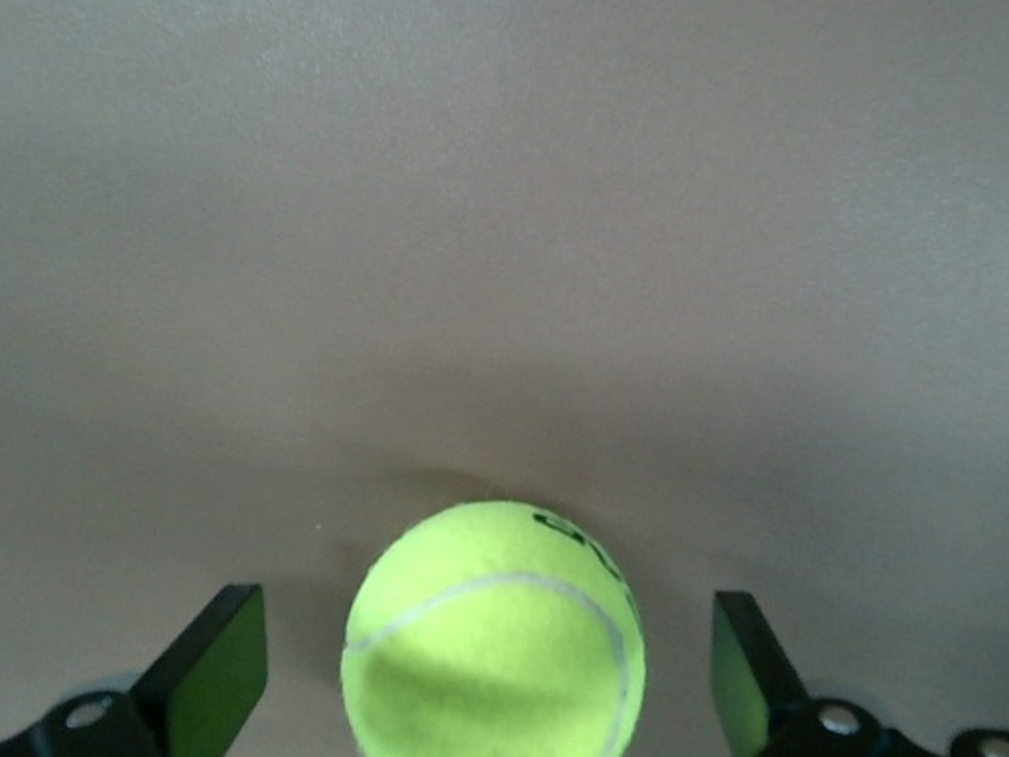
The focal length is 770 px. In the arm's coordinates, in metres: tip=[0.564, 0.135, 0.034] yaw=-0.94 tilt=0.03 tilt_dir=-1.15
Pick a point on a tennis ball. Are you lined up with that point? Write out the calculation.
Tennis ball: at (493, 667)
Where the gripper would land: (494, 608)
Error right in the image ≈ 0.000 m
Error up in the image ≈ -0.002 m
Image right, in the arm's axes = (cos(yaw), sin(yaw)) = (cos(-0.94), sin(-0.94)) = (0.590, -0.808)
Image up, in the arm's axes = (-sin(yaw), cos(yaw)) = (0.808, 0.590)
Move = error right × image right + error up × image up = 0.000 × (0.590, -0.808) + (-0.002) × (0.808, 0.590) = (-0.002, -0.001) m
New position = tip + move = (0.564, 0.135) + (-0.002, -0.001) = (0.562, 0.134) m
Length of the move = √((-0.002)² + (-0.001)²) = 0.002 m
Lined up (within 0.02 m)? 0.002 < 0.02, so yes
